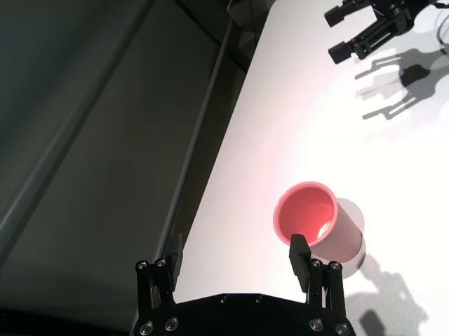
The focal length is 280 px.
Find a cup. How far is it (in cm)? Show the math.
Location: (309, 211)
Edges: (278, 203), (361, 237)
Span in the image = √((361 - 278)² + (237 - 203)²) = 90 px
True span ≈ 9.4 cm
Distance from the camera = focal length × true span / span in the image = 280 × 9.4 / 90 = 29.2 cm
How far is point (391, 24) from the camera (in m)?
0.263
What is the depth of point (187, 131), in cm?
116.8
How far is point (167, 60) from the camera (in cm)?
116.6
